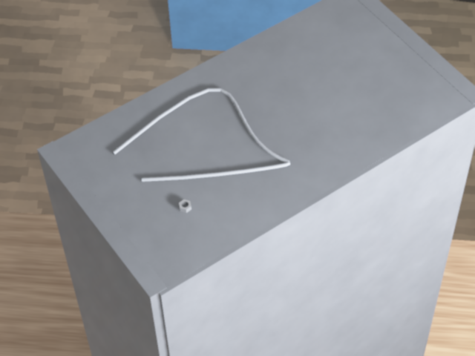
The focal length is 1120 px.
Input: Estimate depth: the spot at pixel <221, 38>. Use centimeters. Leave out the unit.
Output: 282.6
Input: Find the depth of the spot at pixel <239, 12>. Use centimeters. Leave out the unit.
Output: 274.7
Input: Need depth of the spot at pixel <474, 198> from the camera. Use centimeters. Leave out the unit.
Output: 257.3
